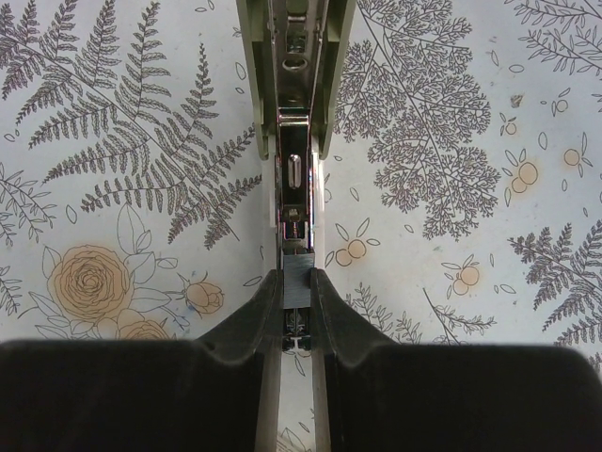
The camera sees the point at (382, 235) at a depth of 7.4 inches.
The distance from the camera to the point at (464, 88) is 7.2 inches.
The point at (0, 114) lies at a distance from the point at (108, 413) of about 8.1 inches.
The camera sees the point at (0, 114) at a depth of 6.9 inches.
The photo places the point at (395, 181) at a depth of 7.3 inches.
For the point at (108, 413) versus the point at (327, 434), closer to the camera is the point at (108, 413).
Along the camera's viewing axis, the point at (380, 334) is 3.3 inches out.
